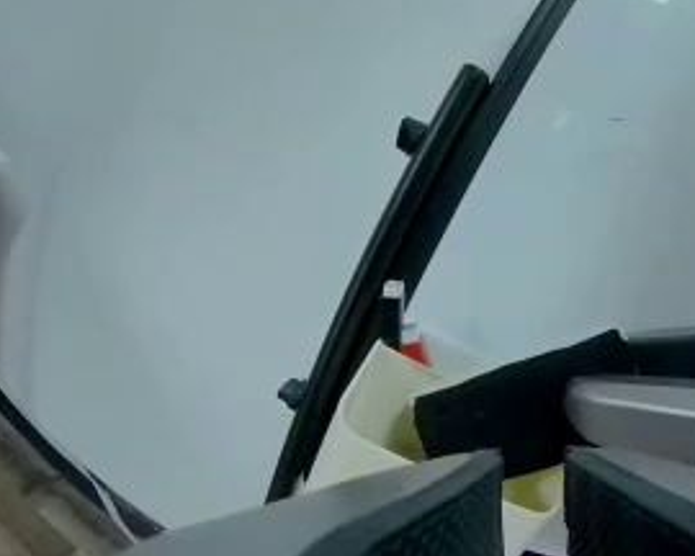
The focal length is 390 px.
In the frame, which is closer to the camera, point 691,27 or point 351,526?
point 351,526

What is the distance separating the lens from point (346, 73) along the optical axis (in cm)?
26.2

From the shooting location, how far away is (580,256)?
8.70 inches

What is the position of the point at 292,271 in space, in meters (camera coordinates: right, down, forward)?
(-0.039, -0.004, 0.294)

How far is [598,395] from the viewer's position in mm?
125

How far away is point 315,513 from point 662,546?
70 mm

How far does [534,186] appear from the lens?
0.226m

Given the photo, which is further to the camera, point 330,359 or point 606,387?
point 330,359

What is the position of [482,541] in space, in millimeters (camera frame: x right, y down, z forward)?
(30, 72, 90)

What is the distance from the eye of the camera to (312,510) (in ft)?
0.263

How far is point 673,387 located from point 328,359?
218 millimetres

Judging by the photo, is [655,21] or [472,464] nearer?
[472,464]

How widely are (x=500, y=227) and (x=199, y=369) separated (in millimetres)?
263

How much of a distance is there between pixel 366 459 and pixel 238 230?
0.630ft

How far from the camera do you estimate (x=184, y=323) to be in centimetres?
33.5

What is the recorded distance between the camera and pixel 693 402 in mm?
95

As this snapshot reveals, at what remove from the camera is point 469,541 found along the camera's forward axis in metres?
0.086

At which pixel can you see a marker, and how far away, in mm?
(389, 317), 218 mm
